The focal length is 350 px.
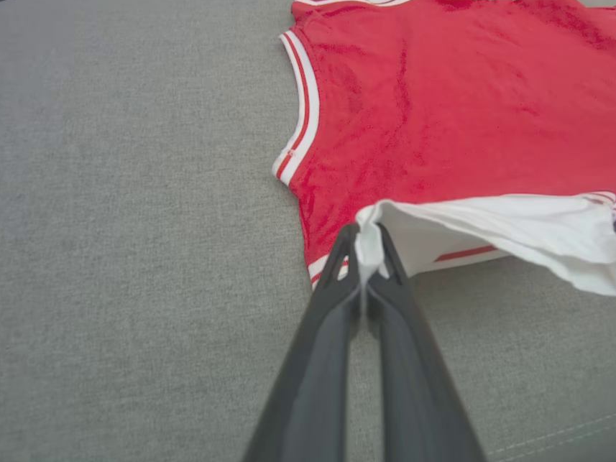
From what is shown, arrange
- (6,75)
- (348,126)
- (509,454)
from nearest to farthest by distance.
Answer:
(509,454), (348,126), (6,75)

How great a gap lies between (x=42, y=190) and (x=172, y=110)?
93mm

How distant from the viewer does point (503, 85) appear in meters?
0.27

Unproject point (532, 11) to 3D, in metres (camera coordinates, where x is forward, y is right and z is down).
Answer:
(0.329, 0.237, -0.234)

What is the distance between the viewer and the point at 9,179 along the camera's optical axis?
22.8 centimetres

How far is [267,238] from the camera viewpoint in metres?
0.21

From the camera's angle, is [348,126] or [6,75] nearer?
[348,126]

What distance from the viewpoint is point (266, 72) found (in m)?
0.27

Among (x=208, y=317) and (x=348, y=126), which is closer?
(x=208, y=317)

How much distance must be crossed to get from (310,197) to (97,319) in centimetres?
12.7

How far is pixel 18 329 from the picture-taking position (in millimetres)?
188

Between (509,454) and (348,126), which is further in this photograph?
(348,126)

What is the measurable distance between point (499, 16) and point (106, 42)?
1.203 ft

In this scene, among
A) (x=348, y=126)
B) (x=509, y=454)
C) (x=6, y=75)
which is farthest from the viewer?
(x=6, y=75)

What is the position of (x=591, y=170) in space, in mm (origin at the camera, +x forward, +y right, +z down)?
(226, 203, -43)

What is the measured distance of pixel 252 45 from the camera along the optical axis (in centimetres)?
29.1

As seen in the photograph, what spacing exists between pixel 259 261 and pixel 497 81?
0.792ft

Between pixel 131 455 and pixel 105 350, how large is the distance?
49mm

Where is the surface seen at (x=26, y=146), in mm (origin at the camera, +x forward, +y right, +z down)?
(241, -182, -55)

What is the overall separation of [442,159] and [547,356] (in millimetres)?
133

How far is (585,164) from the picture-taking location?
0.23 m

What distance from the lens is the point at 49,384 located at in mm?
178

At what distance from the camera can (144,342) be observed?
0.609 ft
